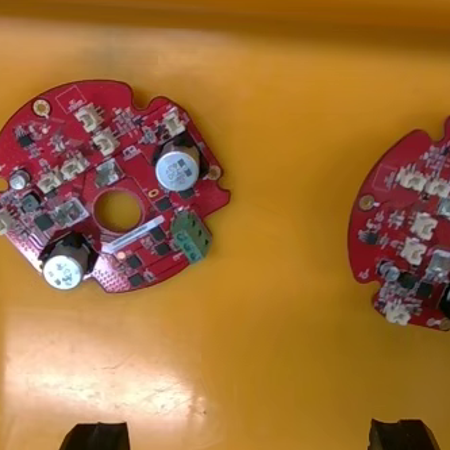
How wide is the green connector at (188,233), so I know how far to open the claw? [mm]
Approximately 20 mm.
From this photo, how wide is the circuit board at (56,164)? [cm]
The circuit board at (56,164): about 8.2 cm.
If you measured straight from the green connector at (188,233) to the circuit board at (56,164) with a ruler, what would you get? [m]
My estimate is 0.059 m.
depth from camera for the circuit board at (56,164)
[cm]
That's 20.8 cm.
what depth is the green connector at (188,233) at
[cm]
I'd say 20.9 cm.
